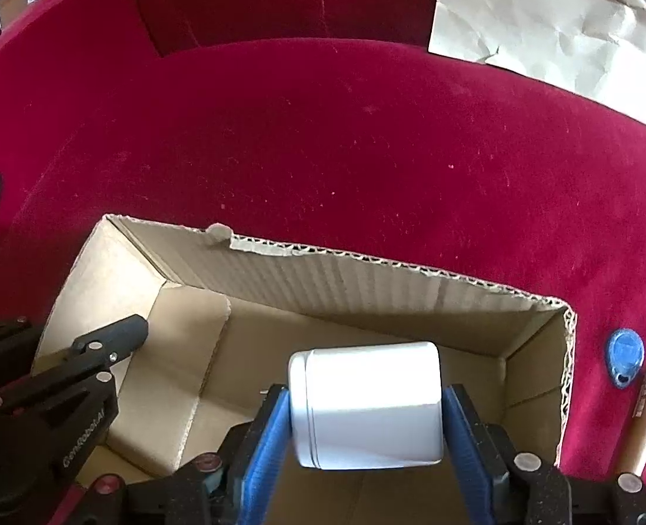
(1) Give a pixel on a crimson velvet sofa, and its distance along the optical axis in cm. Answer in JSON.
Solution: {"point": [375, 173], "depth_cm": 22.4}
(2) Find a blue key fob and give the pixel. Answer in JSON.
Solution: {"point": [623, 358]}
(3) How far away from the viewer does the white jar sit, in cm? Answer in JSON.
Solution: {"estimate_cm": 10.4}
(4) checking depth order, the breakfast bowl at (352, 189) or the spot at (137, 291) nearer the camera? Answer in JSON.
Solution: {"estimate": null}
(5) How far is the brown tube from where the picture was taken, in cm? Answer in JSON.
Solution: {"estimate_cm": 11.6}
